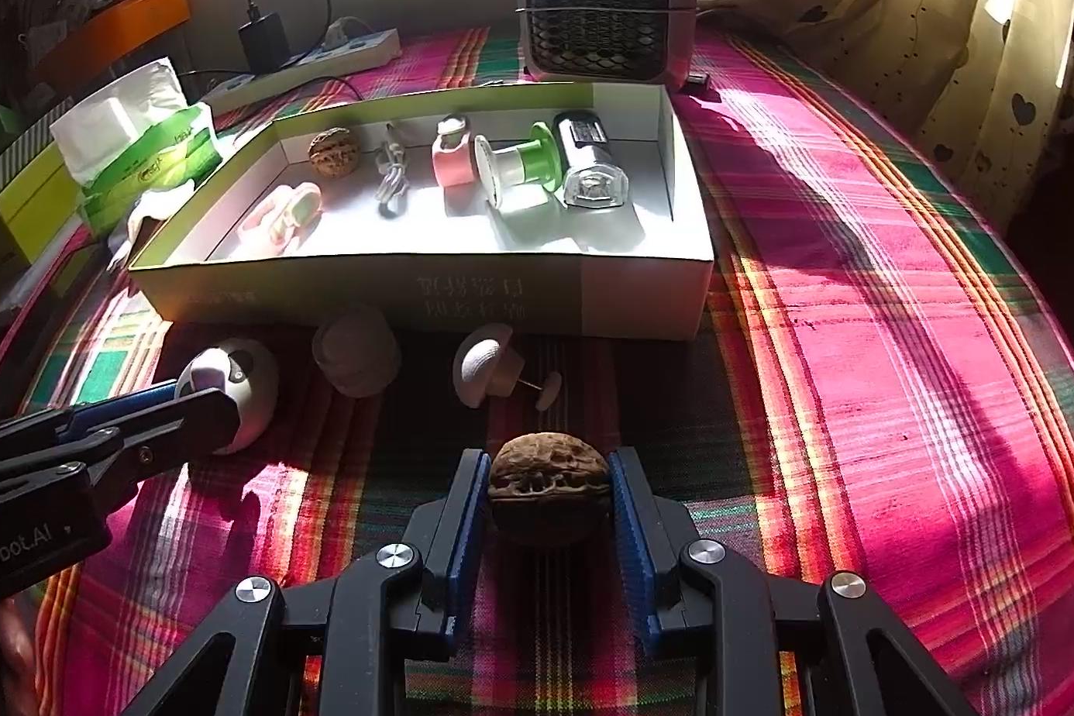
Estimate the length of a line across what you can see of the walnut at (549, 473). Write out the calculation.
Actual size ≈ 2.8 cm
Opposite edges: (549, 432), (549, 547)
Size in pixels = 547 - 432 = 115 px
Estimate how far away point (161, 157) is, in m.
0.26
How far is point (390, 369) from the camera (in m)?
0.15
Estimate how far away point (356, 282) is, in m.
0.15
